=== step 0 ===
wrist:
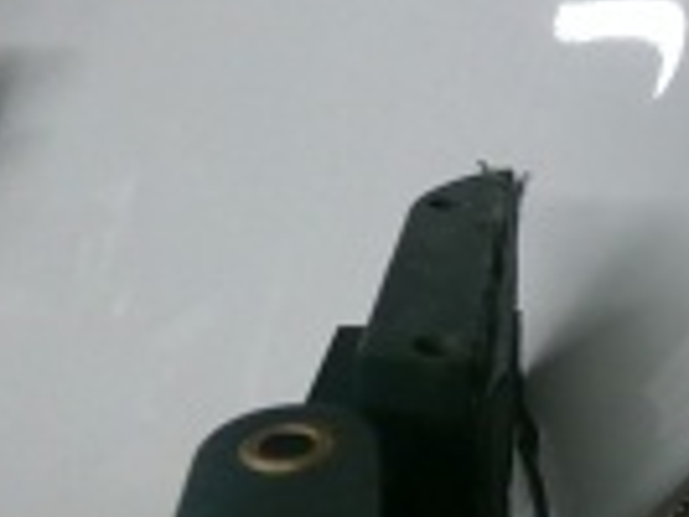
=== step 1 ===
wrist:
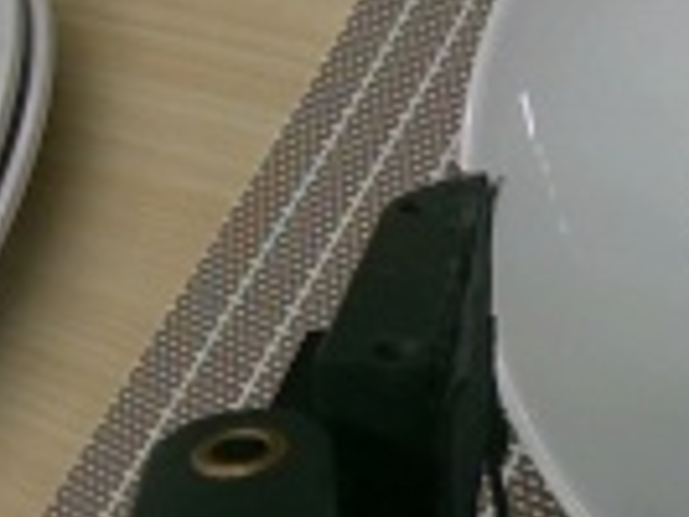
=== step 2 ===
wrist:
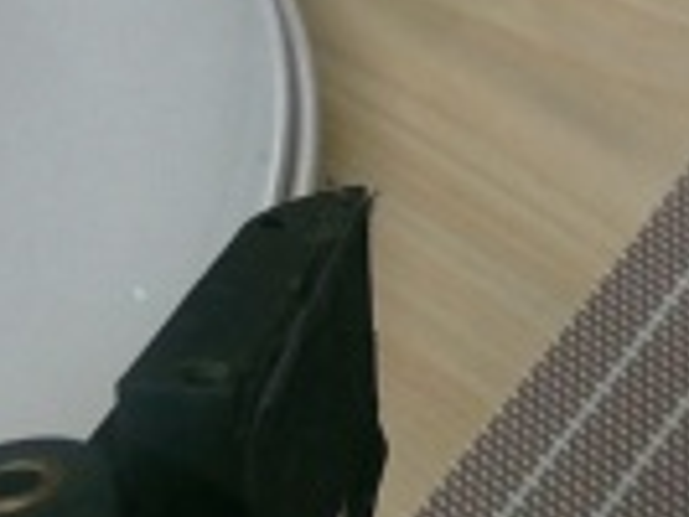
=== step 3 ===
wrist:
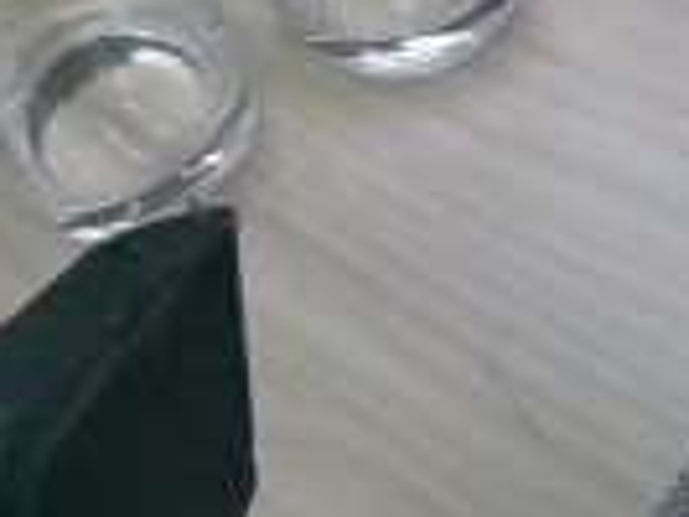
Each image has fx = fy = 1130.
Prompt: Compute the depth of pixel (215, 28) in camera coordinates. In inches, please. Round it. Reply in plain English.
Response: 10 inches, roughly.

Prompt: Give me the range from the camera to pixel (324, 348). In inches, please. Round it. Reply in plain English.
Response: I'd estimate 10 inches.

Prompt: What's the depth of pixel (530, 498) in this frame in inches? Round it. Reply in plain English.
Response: Pixel (530, 498) sits about 9 inches away.

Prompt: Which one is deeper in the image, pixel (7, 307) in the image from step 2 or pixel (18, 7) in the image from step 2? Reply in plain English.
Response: It's pixel (18, 7) in the image from step 2.

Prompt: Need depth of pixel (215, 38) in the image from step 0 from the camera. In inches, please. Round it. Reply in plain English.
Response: 7 inches or so.

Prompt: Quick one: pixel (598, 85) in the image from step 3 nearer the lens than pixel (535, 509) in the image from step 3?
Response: nope

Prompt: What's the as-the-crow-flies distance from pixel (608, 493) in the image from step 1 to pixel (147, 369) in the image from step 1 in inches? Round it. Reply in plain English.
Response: That's roughly 4 inches.

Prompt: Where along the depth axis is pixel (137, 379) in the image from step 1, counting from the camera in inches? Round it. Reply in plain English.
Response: It's 8 inches away.

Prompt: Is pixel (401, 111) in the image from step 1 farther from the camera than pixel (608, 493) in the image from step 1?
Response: yep

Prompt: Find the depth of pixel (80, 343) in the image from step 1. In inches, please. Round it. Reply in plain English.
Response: I'd say 9 inches.

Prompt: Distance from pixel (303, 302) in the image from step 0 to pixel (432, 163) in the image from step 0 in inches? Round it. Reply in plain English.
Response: It comes to 1 inch.

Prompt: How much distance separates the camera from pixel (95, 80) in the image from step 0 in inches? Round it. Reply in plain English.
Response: 8 inches from the camera.

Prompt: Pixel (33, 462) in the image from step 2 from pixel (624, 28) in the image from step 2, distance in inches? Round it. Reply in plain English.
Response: That's roughly 7 inches.

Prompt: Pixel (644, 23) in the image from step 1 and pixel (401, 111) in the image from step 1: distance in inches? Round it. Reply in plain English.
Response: Best guess: 2 inches.

